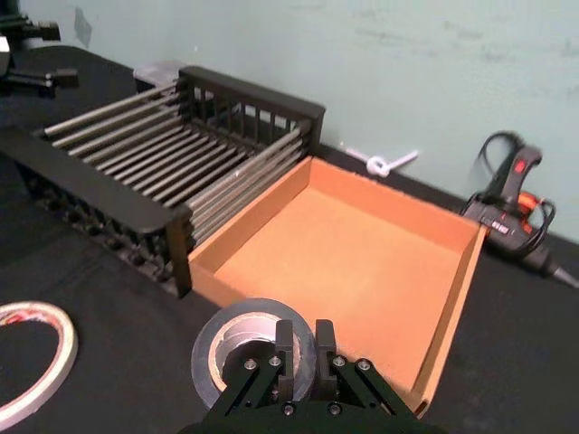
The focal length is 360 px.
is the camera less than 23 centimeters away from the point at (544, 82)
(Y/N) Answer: N
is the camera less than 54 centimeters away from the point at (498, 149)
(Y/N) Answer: Y
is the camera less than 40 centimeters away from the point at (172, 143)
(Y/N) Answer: N
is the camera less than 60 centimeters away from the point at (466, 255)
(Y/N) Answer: Y
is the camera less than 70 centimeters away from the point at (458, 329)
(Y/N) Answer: Y
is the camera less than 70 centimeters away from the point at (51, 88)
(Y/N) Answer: Y
